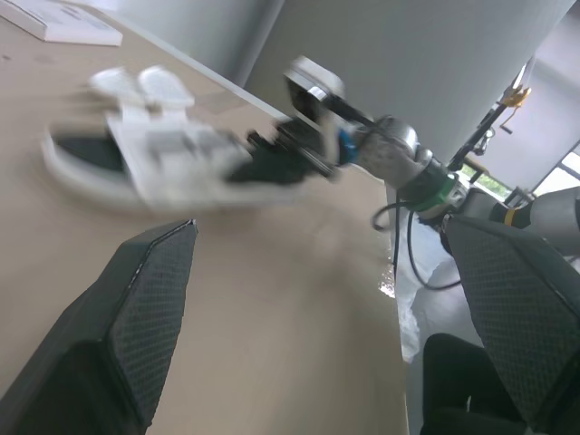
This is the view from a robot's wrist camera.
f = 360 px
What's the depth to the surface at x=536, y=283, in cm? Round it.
Around 6 centimetres.
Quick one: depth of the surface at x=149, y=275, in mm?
Looks like 69 millimetres.
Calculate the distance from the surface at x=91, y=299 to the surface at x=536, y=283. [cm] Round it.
roughly 8 centimetres
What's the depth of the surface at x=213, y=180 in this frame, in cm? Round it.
Roughly 32 centimetres from the viewpoint.
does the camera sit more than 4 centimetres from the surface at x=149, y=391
Yes
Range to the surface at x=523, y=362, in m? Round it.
I'd say 0.07 metres.
